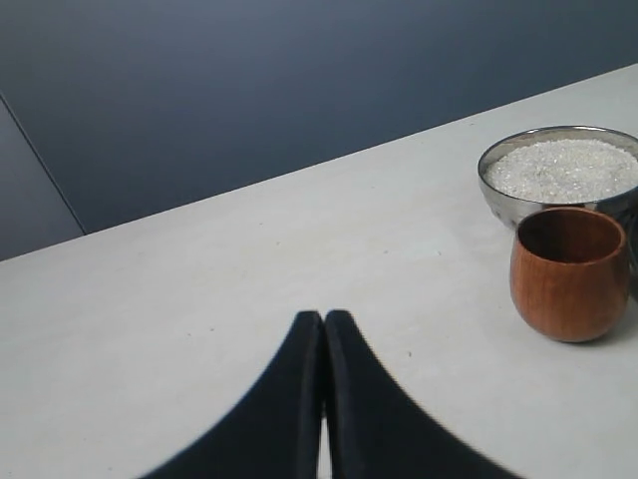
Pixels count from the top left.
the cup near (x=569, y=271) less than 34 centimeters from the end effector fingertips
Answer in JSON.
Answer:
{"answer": true}
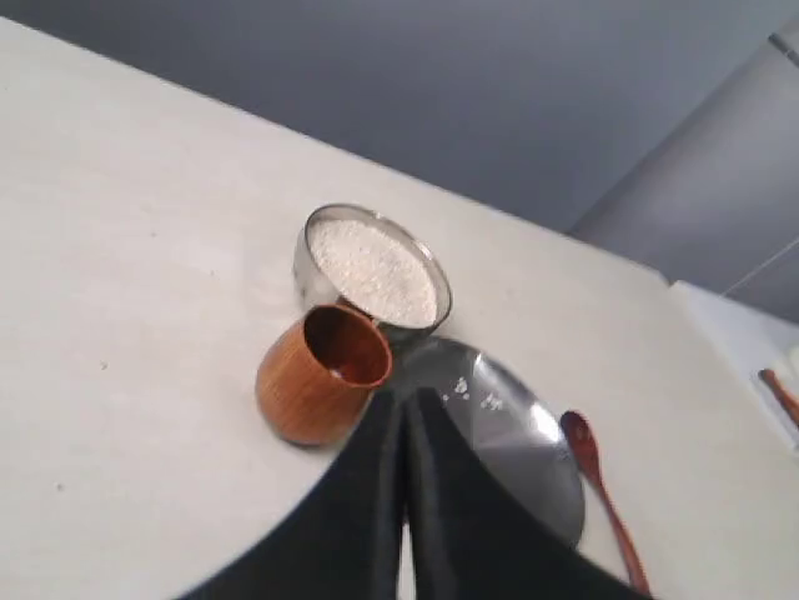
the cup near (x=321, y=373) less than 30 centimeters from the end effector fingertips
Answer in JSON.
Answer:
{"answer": true}
